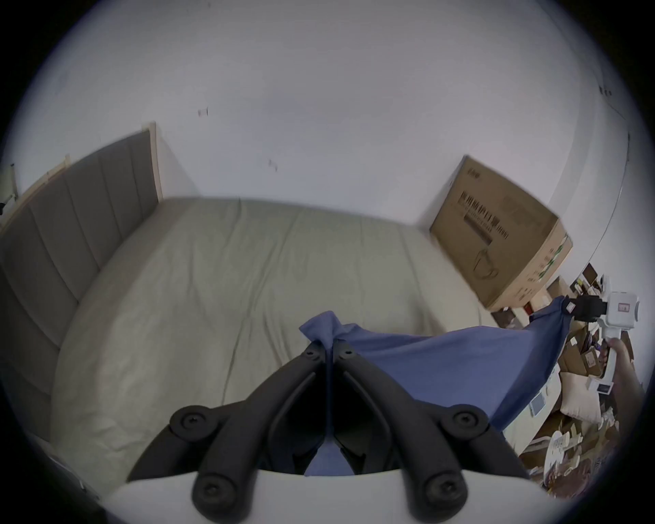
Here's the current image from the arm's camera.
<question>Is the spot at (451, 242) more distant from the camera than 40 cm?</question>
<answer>yes</answer>
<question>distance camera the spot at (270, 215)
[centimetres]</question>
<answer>74.9 cm</answer>
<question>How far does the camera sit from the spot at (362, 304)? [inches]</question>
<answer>20.4 in</answer>
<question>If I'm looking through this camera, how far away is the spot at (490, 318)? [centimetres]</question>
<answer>59.7 cm</answer>
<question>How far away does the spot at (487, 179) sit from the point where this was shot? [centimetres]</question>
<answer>64.9 cm</answer>
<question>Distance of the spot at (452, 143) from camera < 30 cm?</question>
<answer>no</answer>
